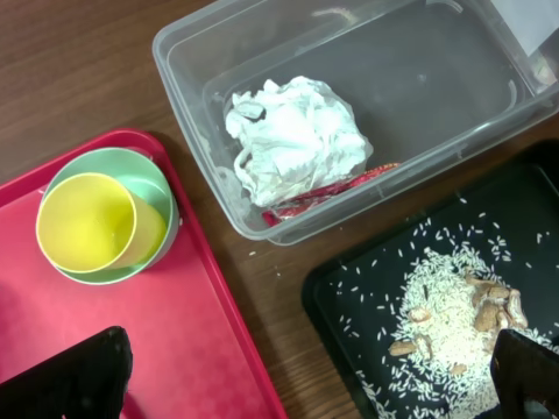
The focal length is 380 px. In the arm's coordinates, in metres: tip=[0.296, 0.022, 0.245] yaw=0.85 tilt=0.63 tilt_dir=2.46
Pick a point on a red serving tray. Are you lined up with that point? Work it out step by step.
Red serving tray: pixel (20, 313)
Where the gripper would land, going straight down: (320, 304)
Gap right in the picture ≈ -0.284 m
Gap up in the picture ≈ -0.011 m
Picture right, in the arm's axes = (cos(yaw), sin(yaw)) = (cos(0.85), sin(0.85)) = (0.660, 0.751)
Picture up, in the arm's axes = (-sin(yaw), cos(yaw)) = (-0.751, 0.660)
Move = gap right · picture right + gap up · picture up = -0.284 · (0.660, 0.751) + (-0.011) · (-0.751, 0.660) = (-0.179, -0.221) m
New position = tip + move = (0.296, 0.022) + (-0.179, -0.221) = (0.117, -0.199) m
Distance to move = √((-0.179)² + (-0.221)²) = 0.284 m
Lined up (within 0.02 m)? 0.284 ≥ 0.02, so no
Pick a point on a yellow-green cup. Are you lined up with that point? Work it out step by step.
Yellow-green cup: pixel (100, 227)
Where the gripper would land, going straight down: (320, 304)
Gap right in the picture ≈ -0.191 m
Gap up in the picture ≈ 0.065 m
Picture right, in the arm's axes = (cos(yaw), sin(yaw)) = (cos(0.85), sin(0.85)) = (0.660, 0.751)
Picture up, in the arm's axes = (-sin(yaw), cos(yaw)) = (-0.751, 0.660)
Move = gap right · picture right + gap up · picture up = -0.191 · (0.660, 0.751) + 0.065 · (-0.751, 0.660) = (-0.175, -0.101) m
New position = tip + move = (0.296, 0.022) + (-0.175, -0.101) = (0.121, -0.079) m
Distance to move = √((-0.175)² + (-0.101)²) = 0.202 m
Lined up (within 0.02 m)? 0.202 ≥ 0.02, so no
